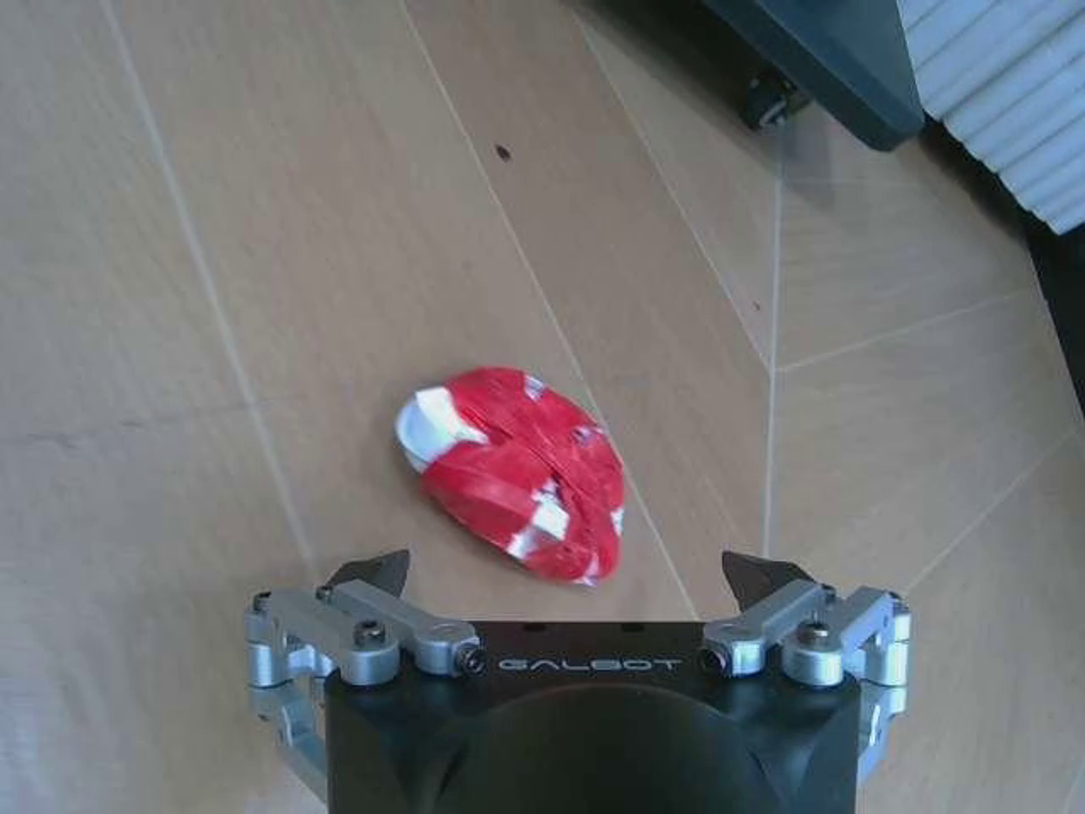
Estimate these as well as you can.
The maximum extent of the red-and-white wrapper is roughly 0.091 m.
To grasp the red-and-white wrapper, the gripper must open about 0.060 m.
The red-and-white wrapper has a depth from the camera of 0.225 m.
